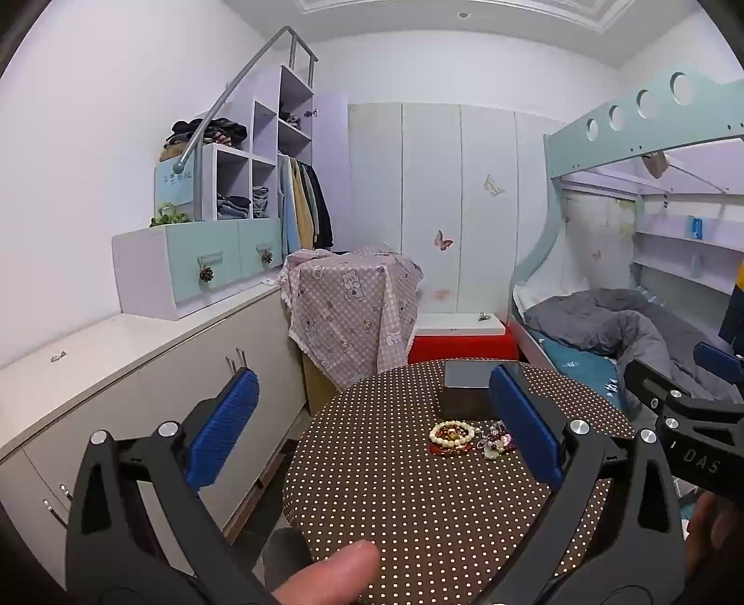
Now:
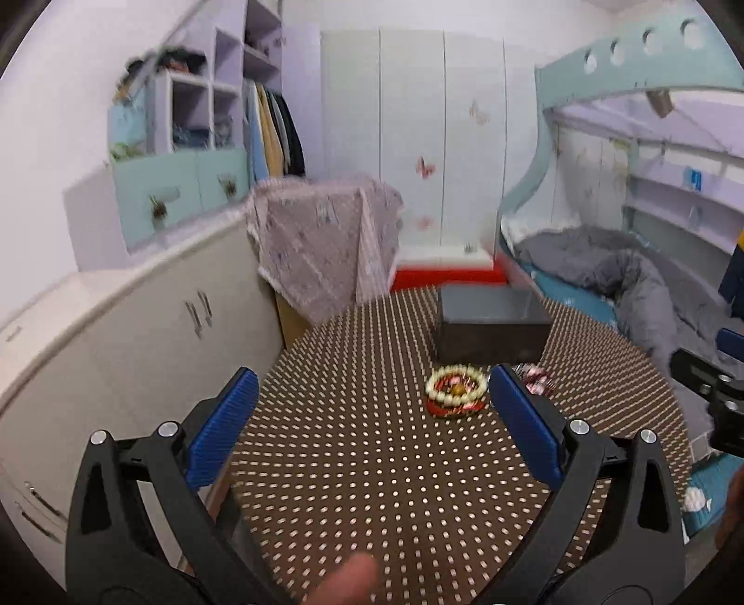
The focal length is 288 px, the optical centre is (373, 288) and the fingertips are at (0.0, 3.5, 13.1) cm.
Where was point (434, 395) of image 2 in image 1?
[435, 439]
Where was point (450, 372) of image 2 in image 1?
[449, 424]
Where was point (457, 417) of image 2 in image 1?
[451, 455]
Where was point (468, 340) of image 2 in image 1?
[466, 401]
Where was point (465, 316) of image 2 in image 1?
[462, 385]
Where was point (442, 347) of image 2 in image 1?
[444, 407]
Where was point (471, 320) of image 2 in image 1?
[469, 385]
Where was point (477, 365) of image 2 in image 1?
[469, 421]
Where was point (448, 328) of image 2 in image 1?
[449, 392]
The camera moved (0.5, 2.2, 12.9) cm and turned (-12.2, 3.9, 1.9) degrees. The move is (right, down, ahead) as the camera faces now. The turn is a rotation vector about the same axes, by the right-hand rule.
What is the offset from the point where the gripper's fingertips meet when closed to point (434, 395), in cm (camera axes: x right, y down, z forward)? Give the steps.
In image 1: (435, 439)
Lens distortion: too large to triangulate
Estimated depth: about 28.3 cm
Right of the camera: about 6.4 cm
Down from the camera: about 11.2 cm
Offset = (right, down, depth) - fingertips = (6.4, 11.2, 28.3) - (0.0, 3.5, 13.1) = (6.4, 7.7, 15.2) cm
Is that point where the fingertips would close? no
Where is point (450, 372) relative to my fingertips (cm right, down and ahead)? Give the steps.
In image 1: (449, 424)
Lens distortion: too large to triangulate
Estimated depth: about 31.5 cm
Right of the camera: about 9.0 cm
Down from the camera: about 9.7 cm
Offset = (right, down, depth) - fingertips = (9.0, 9.7, 31.5) - (0.0, 3.5, 13.1) = (9.0, 6.2, 18.4) cm
Is that point where the fingertips would close? no
